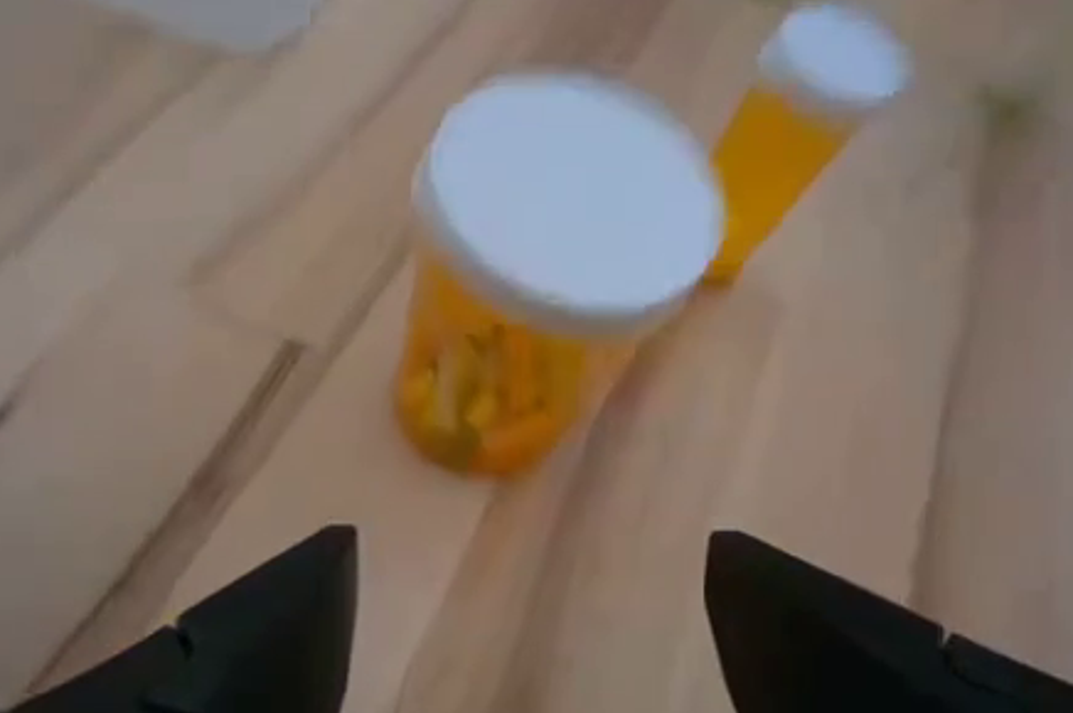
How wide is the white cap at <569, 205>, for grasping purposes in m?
0.046 m.
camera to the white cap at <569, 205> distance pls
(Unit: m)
0.121 m.
